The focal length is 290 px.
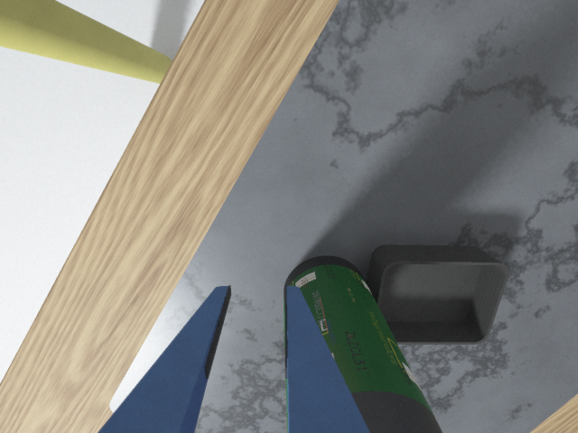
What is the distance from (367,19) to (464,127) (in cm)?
9.8

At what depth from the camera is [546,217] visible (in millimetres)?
229

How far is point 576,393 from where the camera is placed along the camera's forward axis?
29.7 centimetres

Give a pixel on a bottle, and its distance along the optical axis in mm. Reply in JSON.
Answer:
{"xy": [362, 346], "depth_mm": 143}

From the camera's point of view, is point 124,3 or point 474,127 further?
point 124,3

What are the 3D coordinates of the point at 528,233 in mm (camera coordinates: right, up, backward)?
(191, -13, -233)

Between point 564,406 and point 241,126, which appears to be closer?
point 241,126

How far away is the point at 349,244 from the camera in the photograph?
0.23m

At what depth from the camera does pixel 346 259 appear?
0.23 metres

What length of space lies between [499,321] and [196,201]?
0.28 m

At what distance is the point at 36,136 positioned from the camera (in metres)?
1.01

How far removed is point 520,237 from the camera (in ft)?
0.77

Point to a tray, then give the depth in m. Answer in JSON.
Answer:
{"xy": [437, 292], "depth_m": 0.246}

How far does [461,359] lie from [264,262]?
0.21 metres

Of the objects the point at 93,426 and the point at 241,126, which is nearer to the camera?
the point at 241,126

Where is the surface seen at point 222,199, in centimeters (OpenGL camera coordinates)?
(-4.9, 1.2, -21.6)

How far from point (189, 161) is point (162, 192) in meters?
0.03

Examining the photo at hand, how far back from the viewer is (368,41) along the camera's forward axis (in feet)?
0.60

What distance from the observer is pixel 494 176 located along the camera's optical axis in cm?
21.6
